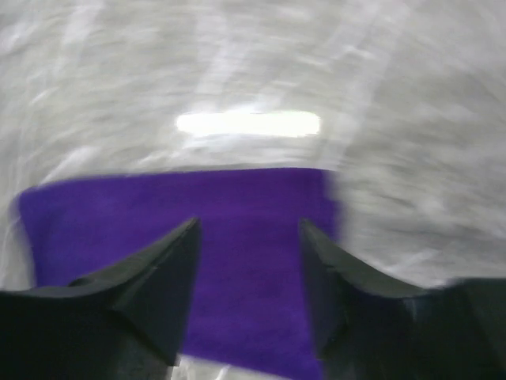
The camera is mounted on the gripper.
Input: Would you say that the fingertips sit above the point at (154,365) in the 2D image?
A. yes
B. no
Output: A.
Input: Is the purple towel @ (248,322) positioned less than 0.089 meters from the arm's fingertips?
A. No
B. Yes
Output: A.
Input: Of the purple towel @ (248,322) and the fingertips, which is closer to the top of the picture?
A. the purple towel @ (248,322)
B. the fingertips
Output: B.
